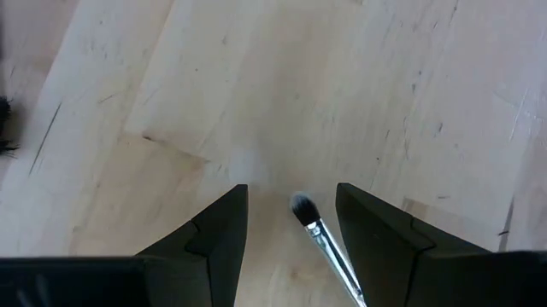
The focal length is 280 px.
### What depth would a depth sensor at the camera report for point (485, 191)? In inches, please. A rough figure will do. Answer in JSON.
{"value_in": 5}

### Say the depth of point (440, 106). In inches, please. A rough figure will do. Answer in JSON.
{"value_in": 5}

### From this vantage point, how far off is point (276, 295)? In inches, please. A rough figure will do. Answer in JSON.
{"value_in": 5}

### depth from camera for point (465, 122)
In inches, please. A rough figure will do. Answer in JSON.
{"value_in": 5}

